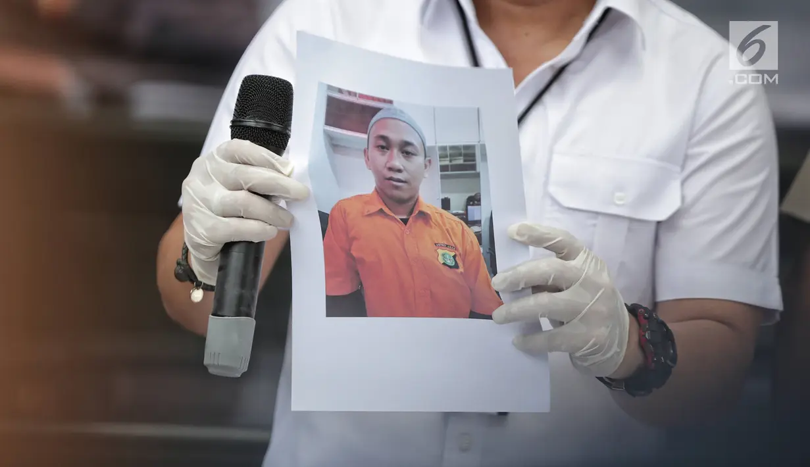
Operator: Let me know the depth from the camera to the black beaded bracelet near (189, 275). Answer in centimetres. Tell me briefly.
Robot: About 77.6 cm from the camera.
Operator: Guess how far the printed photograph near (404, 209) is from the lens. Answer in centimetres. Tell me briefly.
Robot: 75.7 cm, roughly.
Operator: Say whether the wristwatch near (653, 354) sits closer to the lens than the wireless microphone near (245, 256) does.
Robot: No.
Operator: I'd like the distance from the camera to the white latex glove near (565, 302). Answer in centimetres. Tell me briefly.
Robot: 76.4 cm, roughly.
